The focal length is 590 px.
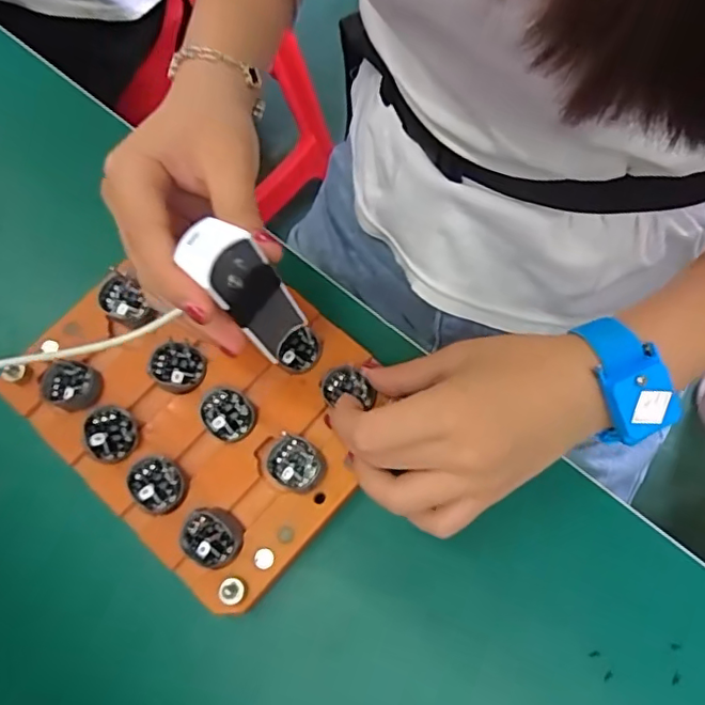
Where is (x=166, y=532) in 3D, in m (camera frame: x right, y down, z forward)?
(-0.095, 0.093, 0.306)

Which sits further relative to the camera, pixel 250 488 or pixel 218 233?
pixel 250 488

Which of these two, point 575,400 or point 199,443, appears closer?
point 575,400

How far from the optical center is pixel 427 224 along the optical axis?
0.366 meters

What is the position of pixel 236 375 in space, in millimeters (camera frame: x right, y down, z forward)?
(-63, 13, 332)

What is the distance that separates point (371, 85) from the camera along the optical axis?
0.420 metres

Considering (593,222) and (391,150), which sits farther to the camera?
(391,150)

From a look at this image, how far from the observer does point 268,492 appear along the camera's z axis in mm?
308

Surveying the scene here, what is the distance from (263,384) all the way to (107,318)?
99 millimetres

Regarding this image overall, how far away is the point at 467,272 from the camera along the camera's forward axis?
0.362 meters

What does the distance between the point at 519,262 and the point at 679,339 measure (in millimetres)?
107

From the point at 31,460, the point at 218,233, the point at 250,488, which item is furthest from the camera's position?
the point at 31,460

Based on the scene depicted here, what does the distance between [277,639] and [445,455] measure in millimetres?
157

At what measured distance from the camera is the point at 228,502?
0.307 metres

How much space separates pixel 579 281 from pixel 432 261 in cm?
9.0

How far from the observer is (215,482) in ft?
1.021

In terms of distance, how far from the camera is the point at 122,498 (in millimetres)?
313

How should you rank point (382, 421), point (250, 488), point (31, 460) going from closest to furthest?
point (382, 421) < point (250, 488) < point (31, 460)

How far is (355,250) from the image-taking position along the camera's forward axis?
0.477 m

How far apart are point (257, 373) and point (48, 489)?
0.139 metres

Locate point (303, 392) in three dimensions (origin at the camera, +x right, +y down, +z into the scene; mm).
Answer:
(-26, 22, 323)

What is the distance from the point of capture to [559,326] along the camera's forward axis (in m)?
0.371

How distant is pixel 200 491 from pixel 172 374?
0.065 meters
